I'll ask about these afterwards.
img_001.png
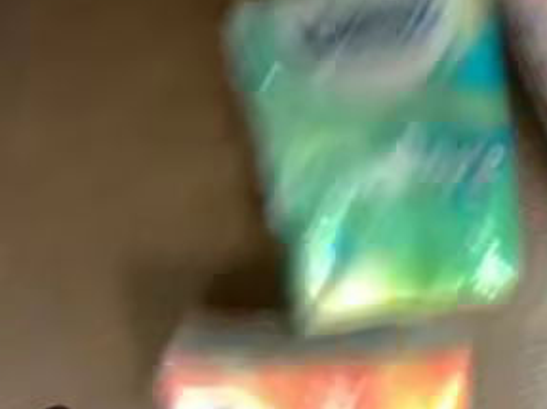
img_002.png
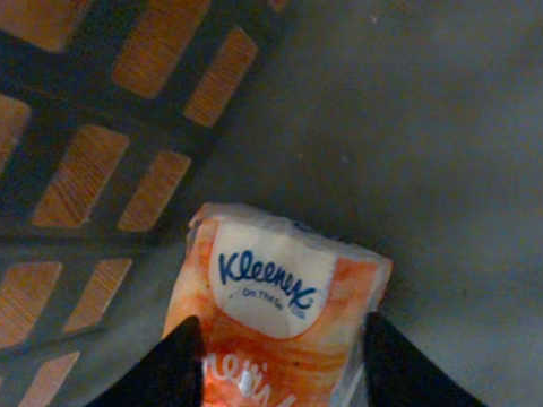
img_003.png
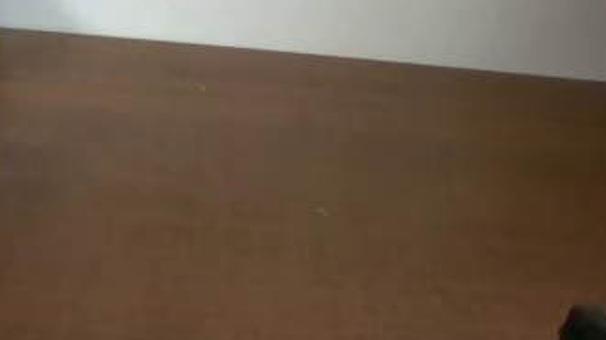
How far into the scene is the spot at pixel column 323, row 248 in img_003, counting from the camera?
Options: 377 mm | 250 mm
377 mm
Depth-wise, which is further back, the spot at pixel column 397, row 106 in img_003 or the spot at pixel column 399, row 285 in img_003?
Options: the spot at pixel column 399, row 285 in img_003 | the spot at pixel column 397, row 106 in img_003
the spot at pixel column 397, row 106 in img_003
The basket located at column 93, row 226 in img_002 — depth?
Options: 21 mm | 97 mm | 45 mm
97 mm
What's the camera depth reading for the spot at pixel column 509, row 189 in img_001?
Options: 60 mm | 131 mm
131 mm
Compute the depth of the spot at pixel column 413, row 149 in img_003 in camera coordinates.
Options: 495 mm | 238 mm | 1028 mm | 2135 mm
495 mm
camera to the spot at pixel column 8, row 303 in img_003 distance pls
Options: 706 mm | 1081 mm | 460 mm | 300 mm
300 mm
